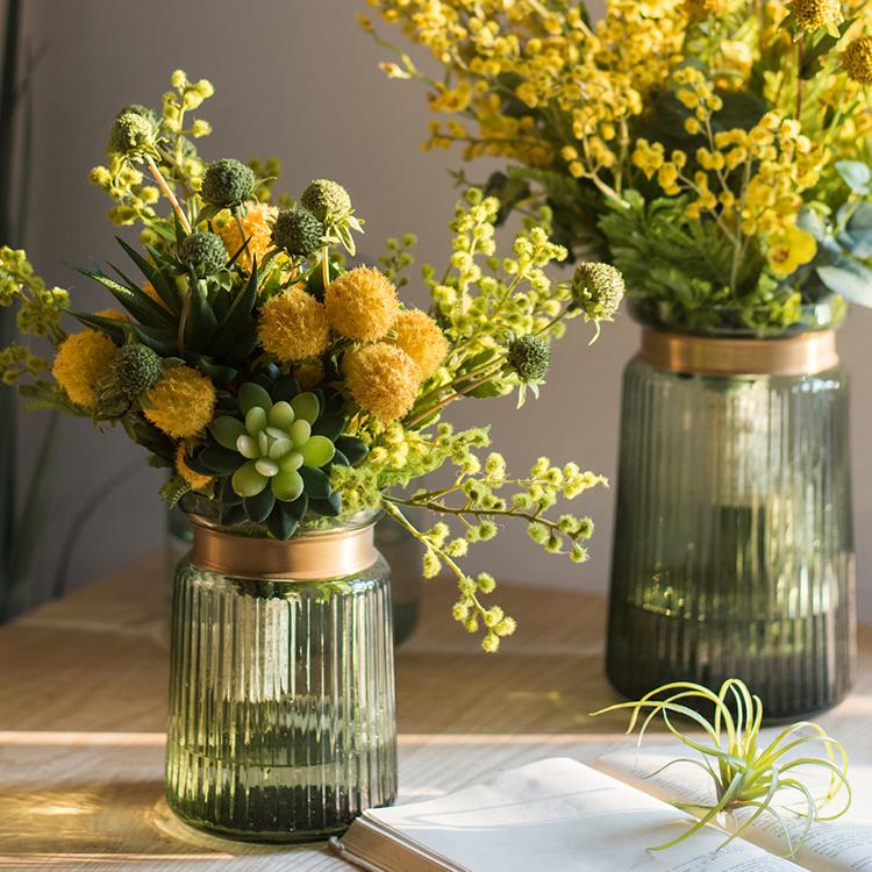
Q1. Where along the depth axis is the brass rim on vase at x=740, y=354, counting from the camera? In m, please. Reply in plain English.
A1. Along the camera's viewing axis, the brass rim on vase at x=740, y=354 is 1.40 m out.

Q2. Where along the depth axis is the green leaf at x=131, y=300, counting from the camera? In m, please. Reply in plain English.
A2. Along the camera's viewing axis, the green leaf at x=131, y=300 is 1.18 m out.

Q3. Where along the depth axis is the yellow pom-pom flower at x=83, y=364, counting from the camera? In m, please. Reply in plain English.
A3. Along the camera's viewing axis, the yellow pom-pom flower at x=83, y=364 is 1.16 m out.

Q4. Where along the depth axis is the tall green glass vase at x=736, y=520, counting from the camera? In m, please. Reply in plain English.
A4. Along the camera's viewing axis, the tall green glass vase at x=736, y=520 is 1.43 m out.

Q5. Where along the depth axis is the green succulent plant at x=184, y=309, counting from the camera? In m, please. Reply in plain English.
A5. Along the camera's viewing axis, the green succulent plant at x=184, y=309 is 1.15 m out.

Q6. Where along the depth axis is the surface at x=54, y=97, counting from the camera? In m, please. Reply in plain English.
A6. Along the camera's viewing axis, the surface at x=54, y=97 is 1.92 m out.

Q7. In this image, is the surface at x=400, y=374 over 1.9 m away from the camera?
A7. no

